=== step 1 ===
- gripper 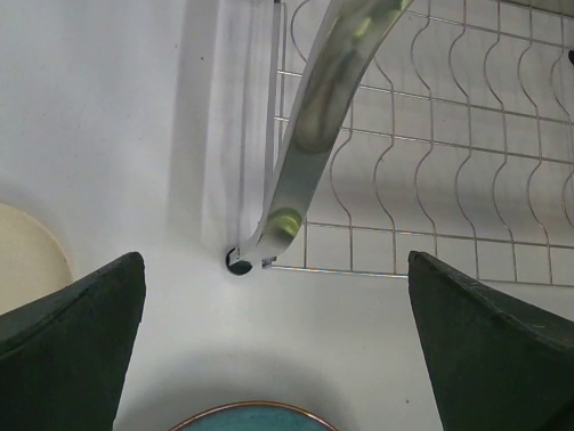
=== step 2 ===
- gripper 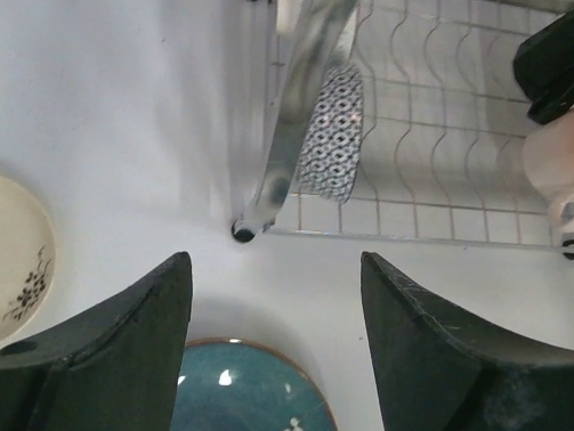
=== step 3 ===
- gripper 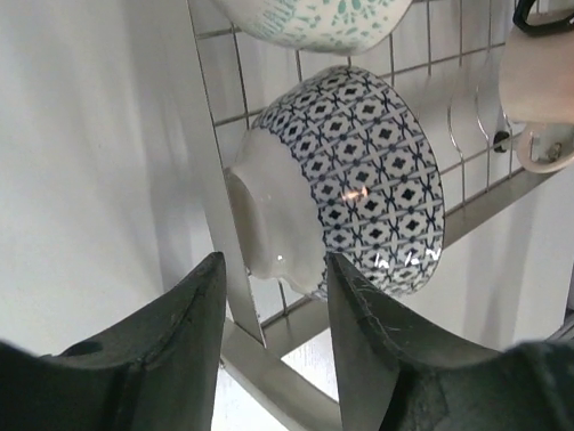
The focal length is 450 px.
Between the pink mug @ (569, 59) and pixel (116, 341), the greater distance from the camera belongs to the pink mug @ (569, 59).
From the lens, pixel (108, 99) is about 225 mm away.
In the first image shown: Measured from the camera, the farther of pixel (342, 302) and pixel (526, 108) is pixel (526, 108).
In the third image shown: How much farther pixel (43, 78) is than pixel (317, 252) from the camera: 33 mm.
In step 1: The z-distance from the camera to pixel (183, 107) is 388 mm.
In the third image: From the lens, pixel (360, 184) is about 163 mm away.
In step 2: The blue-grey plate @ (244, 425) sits 385 mm from the camera.
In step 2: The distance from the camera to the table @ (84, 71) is 419 mm.
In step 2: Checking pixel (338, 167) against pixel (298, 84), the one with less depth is pixel (298, 84).
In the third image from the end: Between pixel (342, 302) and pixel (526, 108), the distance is 303 mm.
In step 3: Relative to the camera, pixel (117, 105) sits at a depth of 228 mm.
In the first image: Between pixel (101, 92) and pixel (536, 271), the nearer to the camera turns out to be pixel (101, 92).
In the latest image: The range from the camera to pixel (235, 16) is 164 mm.
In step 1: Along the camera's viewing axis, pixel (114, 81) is 377 mm out.
